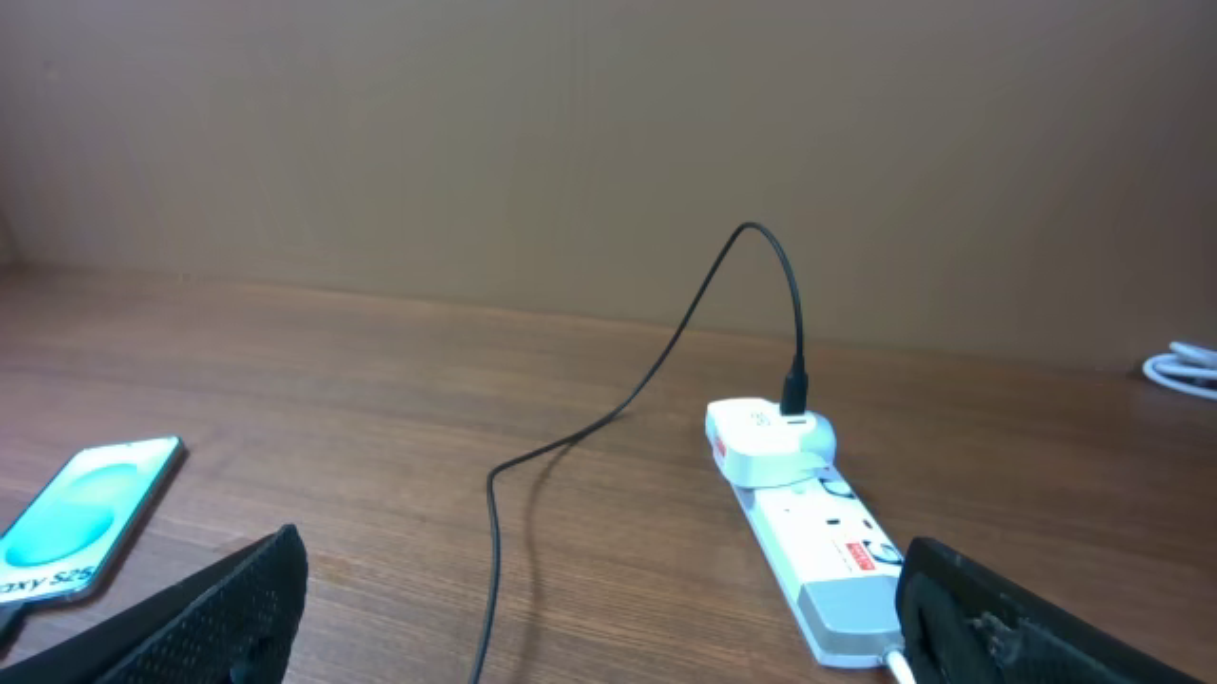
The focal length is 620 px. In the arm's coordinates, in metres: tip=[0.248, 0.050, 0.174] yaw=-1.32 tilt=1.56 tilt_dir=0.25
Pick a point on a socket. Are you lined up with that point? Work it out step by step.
Socket: at (820, 551)
Going straight down, the gripper lands: below the image
Offset right in the image ~ 0.113 m
Offset up in the image ~ 0.172 m
Image right, in the arm's axes = (cos(yaw), sin(yaw)) = (cos(-1.32), sin(-1.32)) = (0.248, -0.969)
Image up, in the arm's axes = (-sin(yaw), cos(yaw)) = (0.969, 0.248)
Move = offset right * image right + offset up * image up = 0.113 * (0.248, -0.969) + 0.172 * (0.969, 0.248) = (0.195, -0.067) m
Target = tip + move = (0.248, 0.050) + (0.195, -0.067) = (0.443, -0.017) m
Length of the move = sqrt(0.195**2 + (-0.067)**2) = 0.206 m
Lined up (within 0.02 m)? 0.206 >= 0.02, so no
